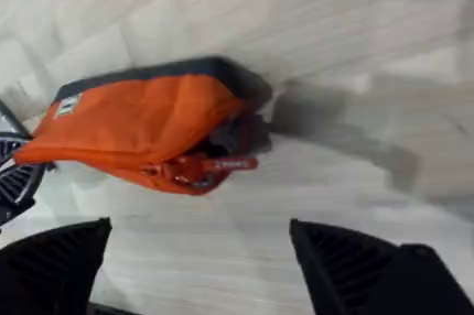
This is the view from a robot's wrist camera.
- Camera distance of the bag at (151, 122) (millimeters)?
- 273 millimeters
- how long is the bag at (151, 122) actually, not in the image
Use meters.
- 0.198 meters
